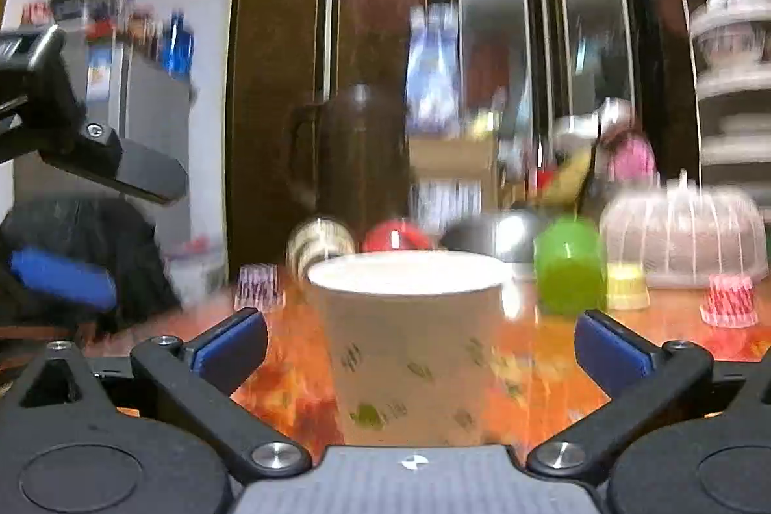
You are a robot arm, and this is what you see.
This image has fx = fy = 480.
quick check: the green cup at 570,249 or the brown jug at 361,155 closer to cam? green cup
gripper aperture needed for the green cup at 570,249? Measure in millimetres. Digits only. 58
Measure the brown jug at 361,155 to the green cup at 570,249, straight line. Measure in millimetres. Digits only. 382
